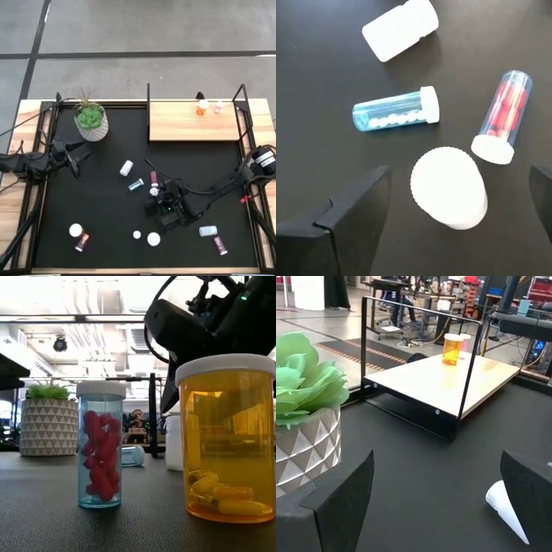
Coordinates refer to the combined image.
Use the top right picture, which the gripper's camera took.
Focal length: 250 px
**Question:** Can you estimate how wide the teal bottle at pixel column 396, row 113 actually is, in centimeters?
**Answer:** 2.3 cm

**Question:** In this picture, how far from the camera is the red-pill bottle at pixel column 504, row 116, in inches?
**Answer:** 6.5 in

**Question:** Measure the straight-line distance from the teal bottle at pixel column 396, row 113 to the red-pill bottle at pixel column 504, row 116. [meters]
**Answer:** 0.078 m

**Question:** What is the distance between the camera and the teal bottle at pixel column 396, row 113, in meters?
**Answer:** 0.187 m

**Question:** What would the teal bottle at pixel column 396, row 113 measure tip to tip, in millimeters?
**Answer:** 66 mm

